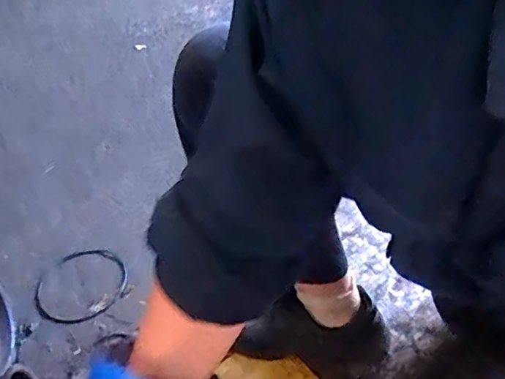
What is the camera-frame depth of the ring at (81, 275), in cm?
88.9
